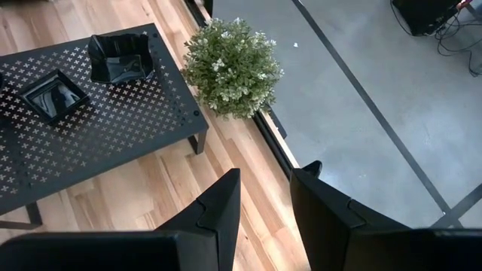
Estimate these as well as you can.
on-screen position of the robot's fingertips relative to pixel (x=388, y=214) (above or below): above
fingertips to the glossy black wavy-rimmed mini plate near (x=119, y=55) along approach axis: 12.8 in
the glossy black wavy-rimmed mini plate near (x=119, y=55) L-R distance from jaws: left: 8.6 in
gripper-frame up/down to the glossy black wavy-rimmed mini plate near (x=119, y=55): up: 1.6 in
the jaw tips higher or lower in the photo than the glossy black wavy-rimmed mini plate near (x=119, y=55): lower
